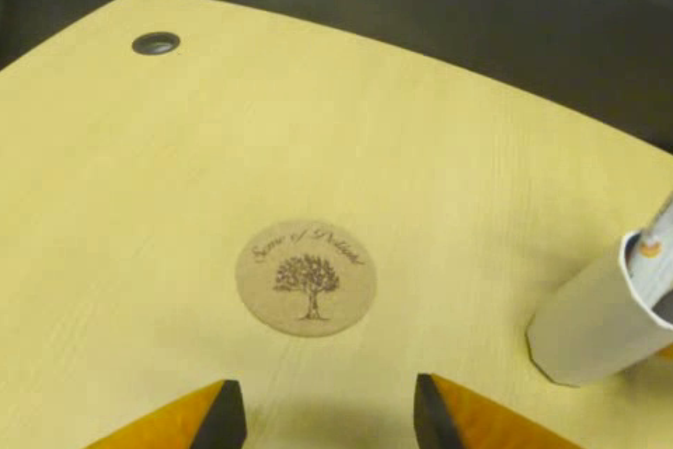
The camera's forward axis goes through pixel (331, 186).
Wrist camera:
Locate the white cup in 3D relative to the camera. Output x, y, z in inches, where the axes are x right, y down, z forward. 6.4, 4.1, 8.9
